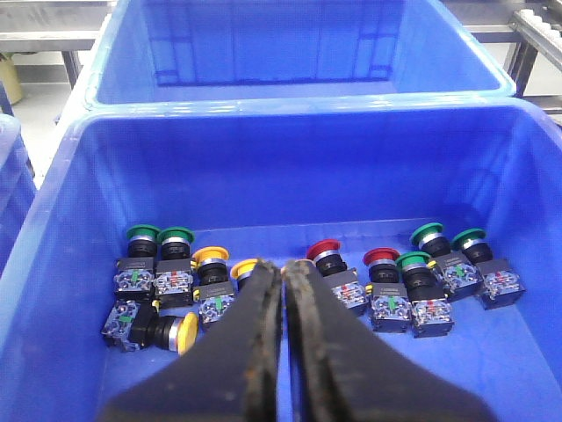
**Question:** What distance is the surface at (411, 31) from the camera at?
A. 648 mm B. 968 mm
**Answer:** A

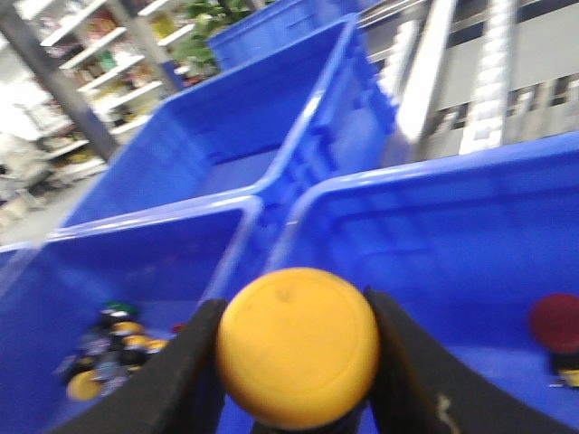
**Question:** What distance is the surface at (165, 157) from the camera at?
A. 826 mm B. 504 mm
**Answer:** A

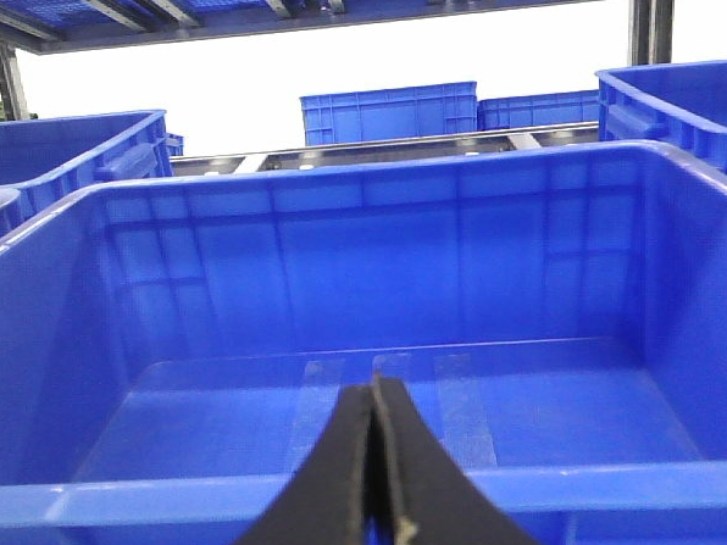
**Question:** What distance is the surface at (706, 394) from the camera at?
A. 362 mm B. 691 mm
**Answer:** A

